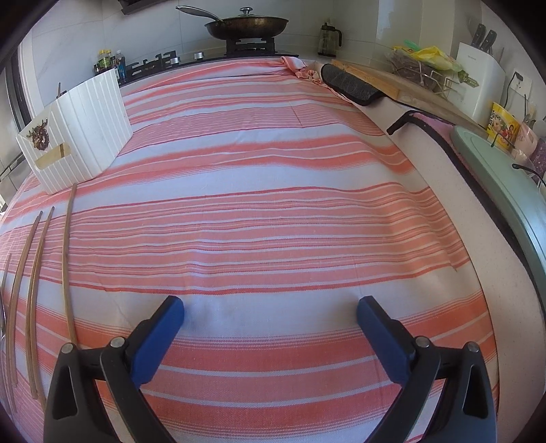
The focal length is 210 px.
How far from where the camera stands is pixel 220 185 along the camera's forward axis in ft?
0.548

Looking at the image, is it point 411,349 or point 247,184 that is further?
point 247,184

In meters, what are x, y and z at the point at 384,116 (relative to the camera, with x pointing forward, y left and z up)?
(0.205, -0.147, 0.152)

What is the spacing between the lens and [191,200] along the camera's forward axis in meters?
0.158

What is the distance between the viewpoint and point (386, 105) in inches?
7.71

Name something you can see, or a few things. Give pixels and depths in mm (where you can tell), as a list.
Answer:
- cutting board (385, 81): 190 mm
- chopsticks (34, 272)
- box (78, 136)
- lidded pan (247, 24)
- dark mat (351, 85): 262 mm
- cup (503, 124)

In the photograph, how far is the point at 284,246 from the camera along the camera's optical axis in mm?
132

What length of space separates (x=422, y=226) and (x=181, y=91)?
21.36 inches

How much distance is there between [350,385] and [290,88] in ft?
1.566

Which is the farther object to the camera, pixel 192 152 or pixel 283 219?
pixel 192 152

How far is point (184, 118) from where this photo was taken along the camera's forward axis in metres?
0.266

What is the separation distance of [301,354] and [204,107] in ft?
1.169

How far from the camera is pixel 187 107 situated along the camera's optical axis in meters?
0.297

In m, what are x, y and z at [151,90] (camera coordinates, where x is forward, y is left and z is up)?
(0.413, 0.330, 0.406)

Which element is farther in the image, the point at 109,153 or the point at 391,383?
the point at 109,153

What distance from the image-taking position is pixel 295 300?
4.38 inches

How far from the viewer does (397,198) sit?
149 mm

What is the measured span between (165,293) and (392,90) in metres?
0.305
